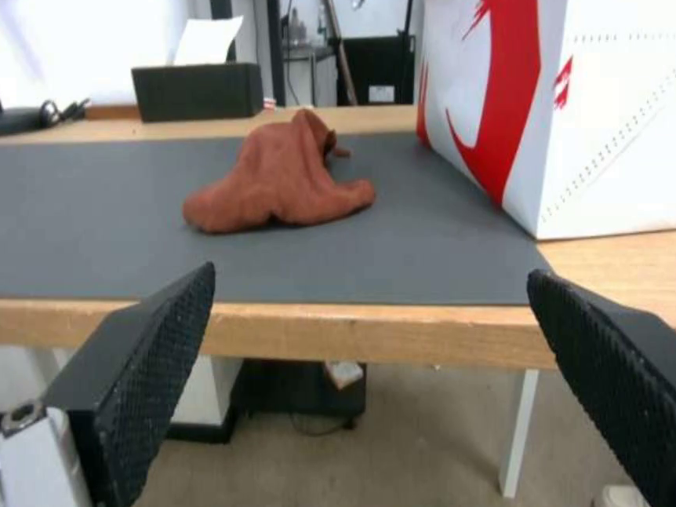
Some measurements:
Measured from the camera, point (136, 322) is 8.7 cm away.
Measured point to point, point (561, 458) and point (394, 464) are 49.6 cm apart.
Point (159, 362) lies at a distance from point (136, 322) of about 0.9 cm.
Point (602, 235) lies at roughly 28.1 cm from the camera.
